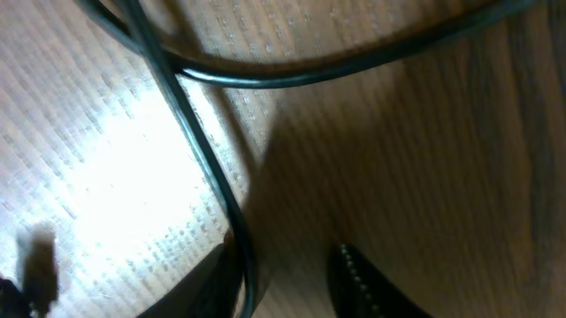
Q: What's the camera depth reading for the surface at <465, 266> in centimetres? Number only.
A: 9.6
Q: please estimate depth for the surface at <43, 65>
In centimetres, please. Number only.
A: 7.6
Q: How far from the camera would you say the surface at <132, 41> is in centimetres? Number only.
A: 7.2
Q: how far the surface at <203, 187> from the surface at <528, 92>
In centimetres, please. Number only.
A: 9.4
Q: What is the distance between the surface at <477, 168> and the surface at <292, 44>, measured point to point in centimetres? Number only.
A: 6.4
Q: Does the surface at <292, 44> fall at a range of less than 17 centimeters from the camera?
A: yep
Q: Quick one: depth of the surface at <477, 168> in centimetres? Number only.
A: 8.4
